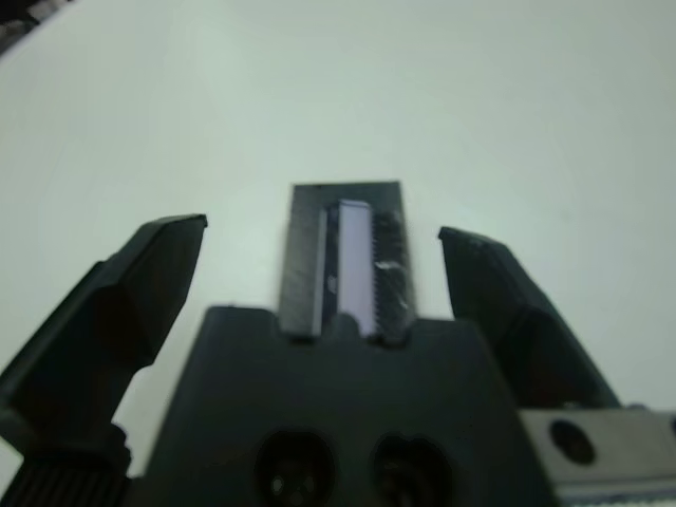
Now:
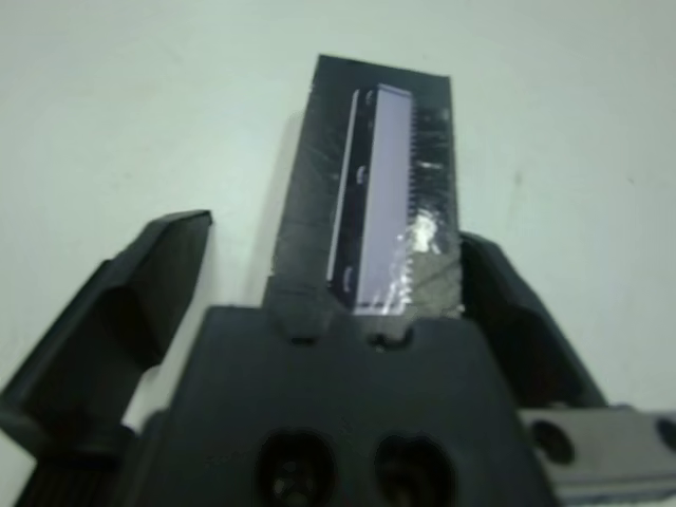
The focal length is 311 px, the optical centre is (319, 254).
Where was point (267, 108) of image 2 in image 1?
[243, 222]
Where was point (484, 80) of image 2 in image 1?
[418, 158]
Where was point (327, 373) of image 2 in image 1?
on the gripper
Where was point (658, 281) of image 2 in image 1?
[606, 312]
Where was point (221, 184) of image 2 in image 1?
[211, 293]
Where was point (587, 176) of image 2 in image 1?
[521, 225]
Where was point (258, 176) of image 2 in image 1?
[239, 281]
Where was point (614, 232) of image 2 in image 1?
[552, 273]
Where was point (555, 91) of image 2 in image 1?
[484, 152]
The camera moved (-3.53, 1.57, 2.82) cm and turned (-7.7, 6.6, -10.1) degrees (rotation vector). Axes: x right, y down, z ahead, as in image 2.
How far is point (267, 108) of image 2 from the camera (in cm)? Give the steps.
Same point in image 1: (243, 222)
Lens distortion: small
With the camera's turn undone = (243, 222) rotated by (7.7, -6.6, 10.1) degrees = (212, 160)
Disparity in x = 212 - 267 = -55 px
Pixels from centre = 212 - 319 = -107 px
Depth = (focal length * move right - pixels from centre * move ahead) / disparity = (311 * (-3.53) - (-107) * 2.82) / (-55) = (-1097.83 - (-301.74)) / (-55) = -796.09 / (-55) = 14.5 cm
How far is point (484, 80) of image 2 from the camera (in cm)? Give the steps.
Same point in image 1: (418, 158)
Lens distortion: small
With the camera's turn undone = (418, 158) rotated by (7.7, -6.6, 10.1) degrees = (403, 131)
Disparity in x = 403 - 484 = -81 px
Pixels from centre = 403 - 319 = 84 px
Depth = (focal length * move right - pixels from centre * move ahead) / disparity = (311 * (-3.53) - 84 * 2.82) / (-81) = (-1097.83 - 236.88) / (-81) = -1334.71 / (-81) = 16.5 cm
